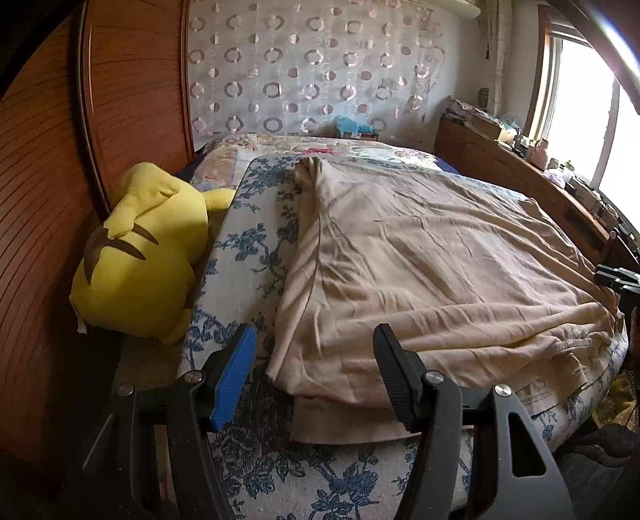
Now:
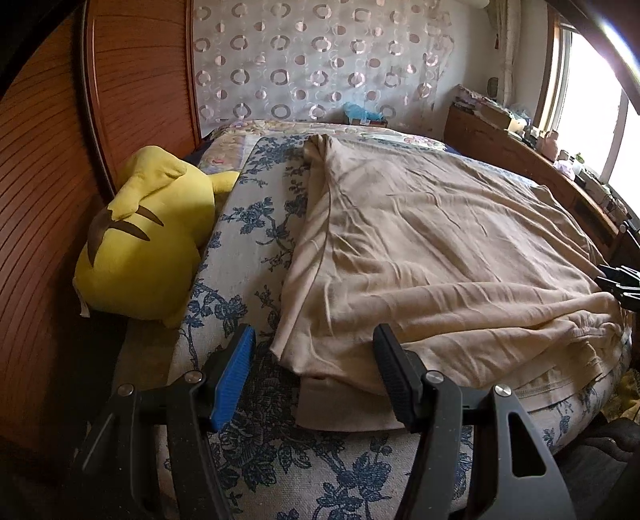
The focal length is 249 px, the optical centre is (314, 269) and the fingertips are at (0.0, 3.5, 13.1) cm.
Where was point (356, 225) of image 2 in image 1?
[344, 253]
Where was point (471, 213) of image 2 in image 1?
[457, 234]
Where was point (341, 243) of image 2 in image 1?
[330, 272]
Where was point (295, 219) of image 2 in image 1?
[286, 245]
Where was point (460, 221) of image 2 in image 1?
[446, 244]
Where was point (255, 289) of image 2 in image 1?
[250, 316]
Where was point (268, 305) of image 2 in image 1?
[263, 330]
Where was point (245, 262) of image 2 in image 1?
[241, 290]
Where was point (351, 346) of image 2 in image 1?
[339, 368]
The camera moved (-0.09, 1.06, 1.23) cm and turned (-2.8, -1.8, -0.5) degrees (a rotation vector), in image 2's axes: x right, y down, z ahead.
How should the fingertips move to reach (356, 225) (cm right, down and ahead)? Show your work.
In image 1: (344, 253)
Lens distortion: too large to triangulate
Estimated depth ≈ 17.2 cm
Right of the camera = (x − centre x) × depth ÷ focal length = (356 − 314) × 17.2 ÷ 249 = 2.9 cm
Down from the camera = (y − centre y) × depth ÷ focal length = (225 − 269) × 17.2 ÷ 249 = -3.0 cm
From the fingertips = (right, down, depth) − fingertips = (2.9, -3.0, 17.2) − (0.0, 3.5, 13.1) = (2.9, -6.5, 4.1) cm
Between the fingers? no
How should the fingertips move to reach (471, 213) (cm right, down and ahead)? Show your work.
In image 1: (457, 234)
Lens distortion: too large to triangulate
Estimated depth ≈ 21.9 cm
Right of the camera ≈ 16.6 cm
Down from the camera ≈ -5.9 cm
From the fingertips = (right, down, depth) − fingertips = (16.6, -5.9, 21.9) − (0.0, 3.5, 13.1) = (16.6, -9.4, 8.8) cm
Between the fingers? no
